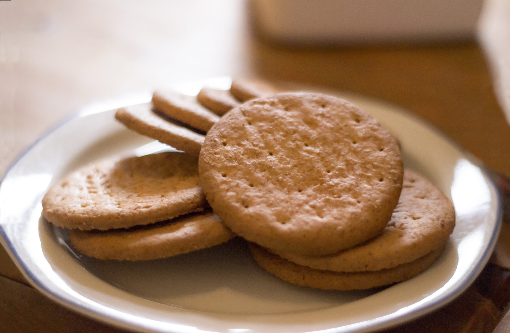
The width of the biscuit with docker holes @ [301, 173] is 6.9 centimeters.
